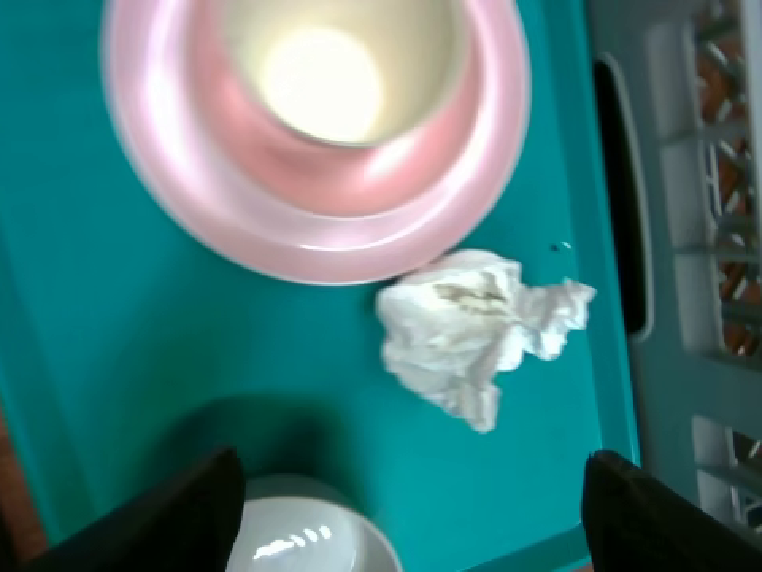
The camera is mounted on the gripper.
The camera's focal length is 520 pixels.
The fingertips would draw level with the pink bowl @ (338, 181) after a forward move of 16.6 centimeters.
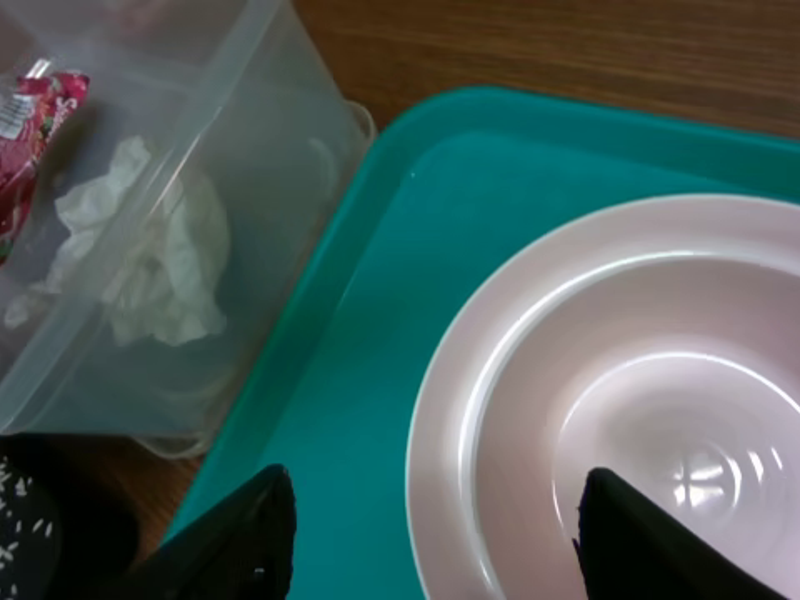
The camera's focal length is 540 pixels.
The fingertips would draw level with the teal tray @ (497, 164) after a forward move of 17.9 centimeters.
